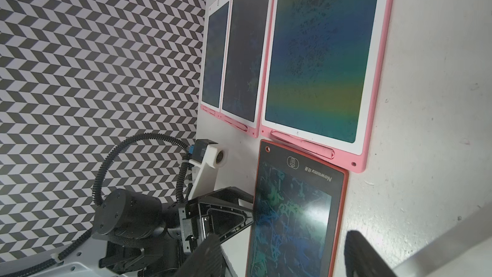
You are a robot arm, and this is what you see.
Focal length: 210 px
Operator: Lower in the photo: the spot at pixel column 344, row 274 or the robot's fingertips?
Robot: the spot at pixel column 344, row 274
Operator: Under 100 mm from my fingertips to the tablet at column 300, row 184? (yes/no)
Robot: no
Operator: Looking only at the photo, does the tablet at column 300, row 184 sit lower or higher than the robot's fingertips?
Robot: higher
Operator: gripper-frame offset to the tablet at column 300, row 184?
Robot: right by 46 mm, down by 84 mm, forward by 129 mm
